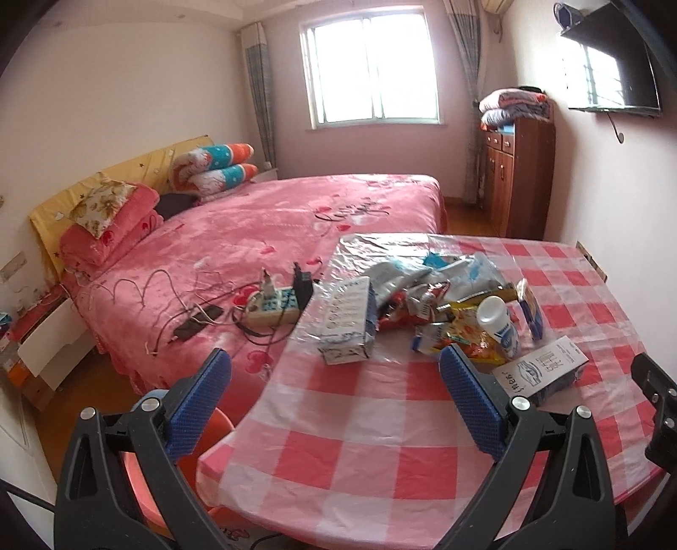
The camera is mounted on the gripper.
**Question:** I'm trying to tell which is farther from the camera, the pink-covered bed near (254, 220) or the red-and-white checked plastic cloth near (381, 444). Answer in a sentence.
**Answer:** Comparing how far the pink-covered bed near (254, 220) and the red-and-white checked plastic cloth near (381, 444) are from the camera, the farther is the pink-covered bed.

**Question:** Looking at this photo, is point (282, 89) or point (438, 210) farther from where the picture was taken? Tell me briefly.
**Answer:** For point (282, 89) versus point (438, 210), the deeper object is point (282, 89).

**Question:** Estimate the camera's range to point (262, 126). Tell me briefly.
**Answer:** Point (262, 126) sits 2.6 m from the camera.

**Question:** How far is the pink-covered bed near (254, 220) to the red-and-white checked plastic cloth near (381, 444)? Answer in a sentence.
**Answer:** The pink-covered bed near (254, 220) and the red-and-white checked plastic cloth near (381, 444) are 1.1 m apart.

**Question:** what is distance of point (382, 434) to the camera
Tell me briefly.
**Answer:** The image puts point (382, 434) at a depth of 0.2 m.

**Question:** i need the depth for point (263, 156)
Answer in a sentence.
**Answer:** In this image, the depth of point (263, 156) is roughly 2.8 m.

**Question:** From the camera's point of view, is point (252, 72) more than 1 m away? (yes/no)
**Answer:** yes

